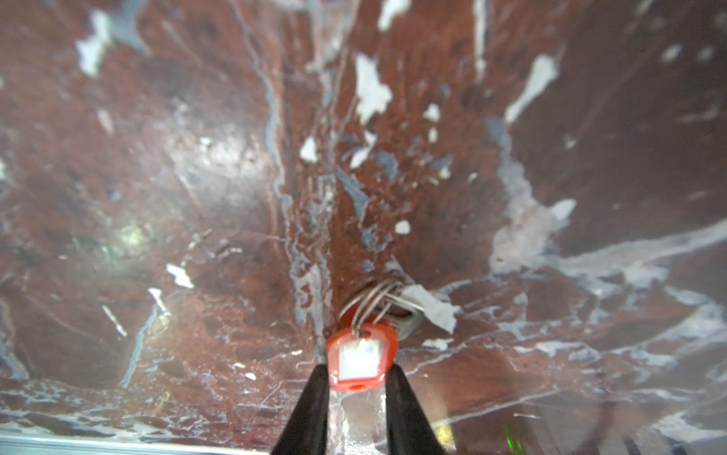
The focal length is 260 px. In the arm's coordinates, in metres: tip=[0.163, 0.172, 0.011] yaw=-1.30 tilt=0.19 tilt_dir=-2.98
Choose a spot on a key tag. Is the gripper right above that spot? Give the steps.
Key tag: pixel (360, 360)
Spot straight below the gripper: (351, 375)
Gap right in the picture ≈ 0.003 m
Gap up in the picture ≈ 0.011 m
Picture right, in the arm's axes = (cos(yaw), sin(yaw)) = (cos(-1.30), sin(-1.30)) = (0.267, -0.964)
Picture up, in the arm's axes = (-sin(yaw), cos(yaw)) = (0.964, 0.267)
Move = gap right × picture right + gap up × picture up = 0.003 × (0.267, -0.964) + 0.011 × (0.964, 0.267) = (0.011, 0.000) m
New position = tip + move = (0.163, 0.172) + (0.011, 0.000) = (0.174, 0.172) m
Length of the move = √(0.011² + 0.000²) = 0.011 m
Lined up (within 0.02 m)? 0.011 < 0.02, so yes
